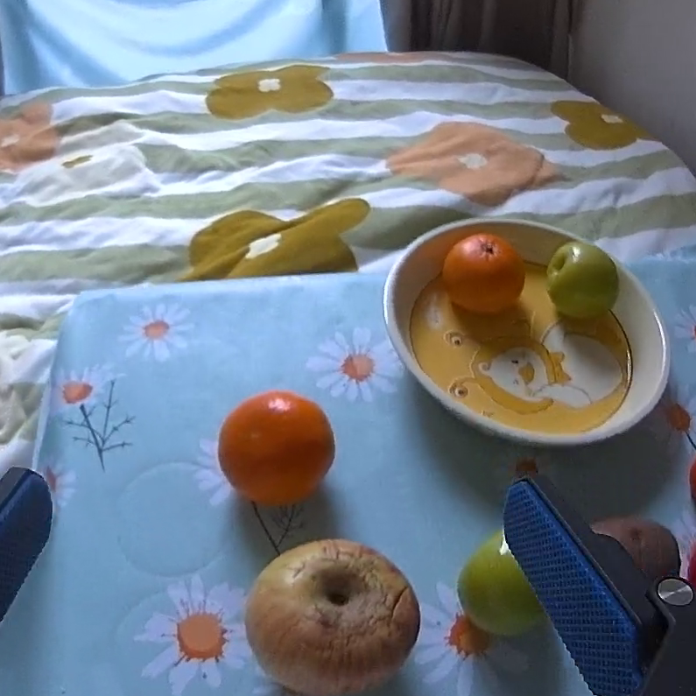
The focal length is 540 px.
Does the green apple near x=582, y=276 fall inside the left half of the frame?
no

If you slide a card upward over the picture from the bottom, which of the orange near x=276, y=450 or the green apple disappears sooner?
the orange

If the picture were gradually cropped from its left side, which of the orange near x=276, y=450 or the green apple would survive longer?
the green apple

